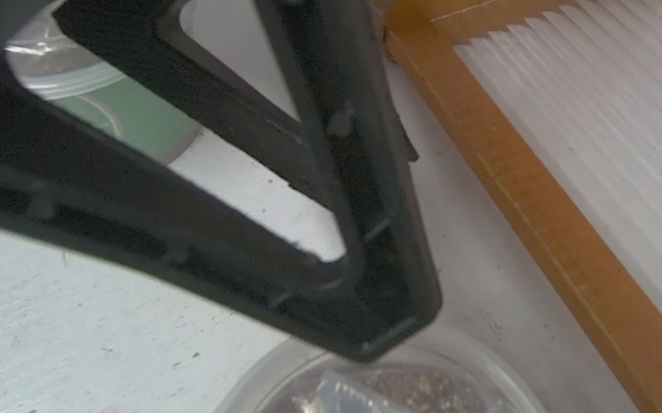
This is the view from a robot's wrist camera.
Prompt: Give the depth of pixel (128,346) relative to the camera. [inches] Format: JSON
Response: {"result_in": 6.6}

Prompt: How far away does pixel (443,22) sit from the point where this was shot? [inches] Format: JSON
Response: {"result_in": 8.9}

Prompt: Distance of pixel (652,357) from the lens? [inches] Format: JSON
Response: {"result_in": 5.9}

Prompt: Give me the depth of pixel (593,184). [inches] Format: JSON
Response: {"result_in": 7.9}

Prompt: Which is nearer in depth, pixel (482,165) or pixel (619,98)? Format: JSON
Response: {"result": "pixel (482,165)"}

Prompt: How far off is pixel (509,323) from whoever took this picture? [inches] Format: JSON
Response: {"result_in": 6.9}

